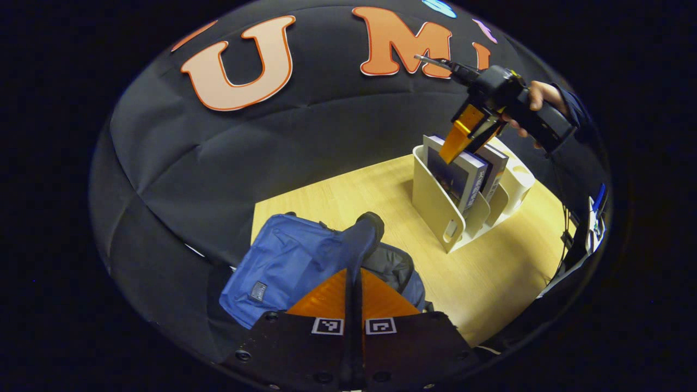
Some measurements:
dist the spot at pixel <400, 302> to the blue schoolbag located at <277, 262>? Give it in m. Just the number.
0.327
By how much does the camera's distance to the spot at pixel <350, 89> exceed its distance to the blue schoolbag located at <277, 262>? Give it in m. Just the number.
0.071
distance from camera to the white bookshelf located at <435, 207>? Give it in m. Just the number.
0.392
How far back from the lens is the spot at pixel <231, 182>? Give it in m. Just the number.
0.540
Am I right that the spot at pixel <216, 296> is closer to the camera than the spot at pixel <428, 130>, or not? Return a boolean.
true
